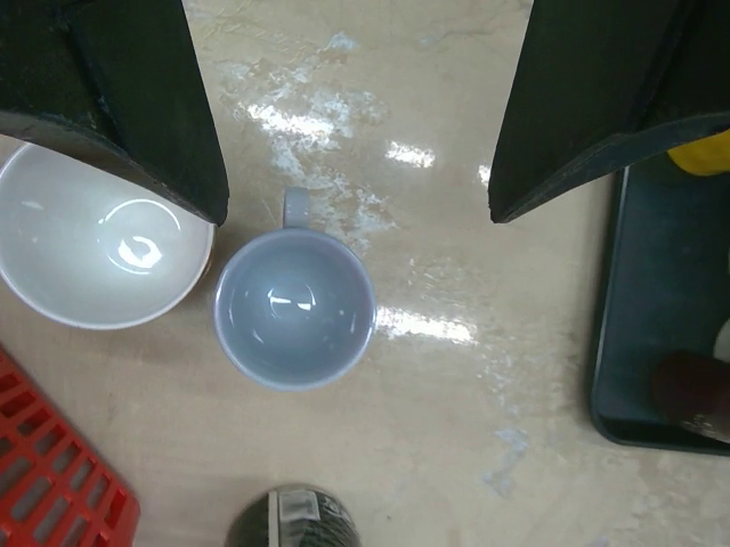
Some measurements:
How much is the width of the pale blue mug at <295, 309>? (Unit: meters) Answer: Approx. 0.085 m.
